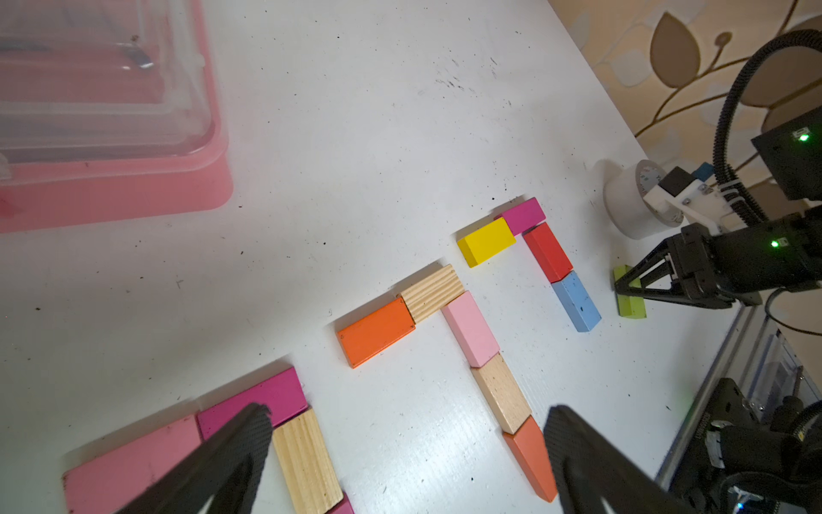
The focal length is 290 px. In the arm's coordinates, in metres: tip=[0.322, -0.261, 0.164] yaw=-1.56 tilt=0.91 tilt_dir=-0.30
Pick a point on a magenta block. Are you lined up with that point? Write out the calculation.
Magenta block: pixel (266, 395)
Spot straight below the gripper: (340, 396)
Offset right in the picture ≈ -0.052 m
Offset up in the picture ≈ 0.002 m
Picture right, in the arm's axes = (cos(yaw), sin(yaw)) = (cos(-1.56), sin(-1.56)) = (0.011, -1.000)
Picture up, in the arm's axes = (-sin(yaw), cos(yaw)) = (1.000, 0.011)
Move = offset right × picture right + offset up × picture up = -0.052 × (0.011, -1.000) + 0.002 × (1.000, 0.011) = (0.001, 0.052) m
Target = tip + move = (0.322, -0.261) + (0.001, 0.052) = (0.323, -0.209) m
Distance to move = √(0.001² + 0.052²) = 0.052 m
Lined up (within 0.02 m)? 0.052 ≥ 0.02, so no
